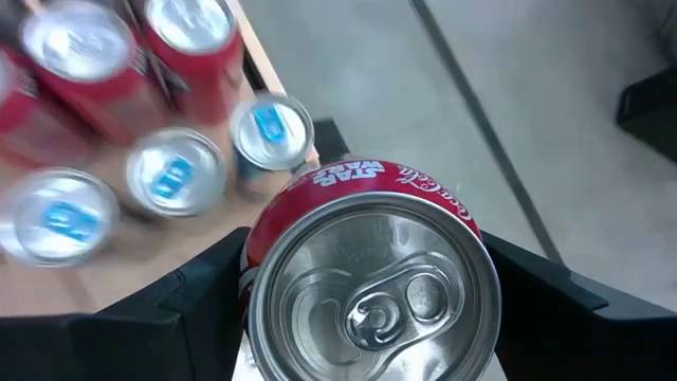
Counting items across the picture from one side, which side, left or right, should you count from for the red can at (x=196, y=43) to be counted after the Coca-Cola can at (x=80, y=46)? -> left
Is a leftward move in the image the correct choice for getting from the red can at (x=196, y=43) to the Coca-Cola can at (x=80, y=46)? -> yes
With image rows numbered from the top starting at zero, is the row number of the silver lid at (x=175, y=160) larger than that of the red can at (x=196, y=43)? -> yes
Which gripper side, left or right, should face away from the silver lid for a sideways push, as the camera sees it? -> right
